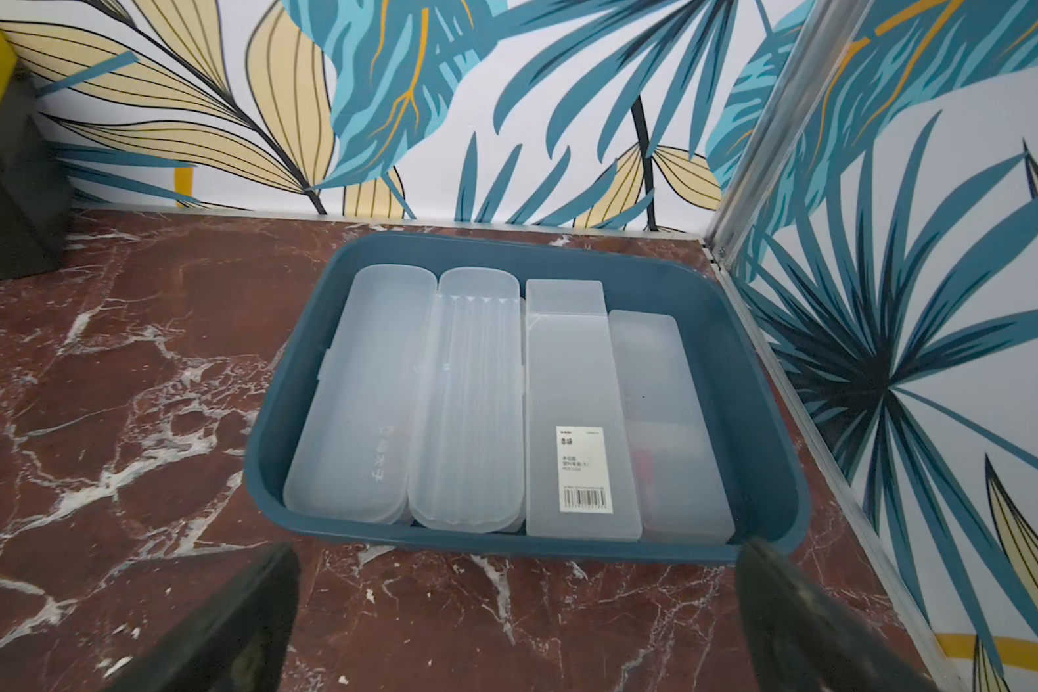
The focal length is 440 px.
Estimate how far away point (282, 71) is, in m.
0.46
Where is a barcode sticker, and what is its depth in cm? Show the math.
Pixel: (580, 467)
Endpoints: (558, 471), (608, 468)
Size in the image = √((608 - 558)² + (471 - 468)²) = 50 px
Actual size ≈ 3.3 cm
Depth = focal length · actual size / size in the image = 440 · 3.3 / 50 = 29.0 cm
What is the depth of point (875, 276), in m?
0.41
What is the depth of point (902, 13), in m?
0.39
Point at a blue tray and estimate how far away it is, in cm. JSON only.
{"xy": [754, 413], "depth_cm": 33.5}
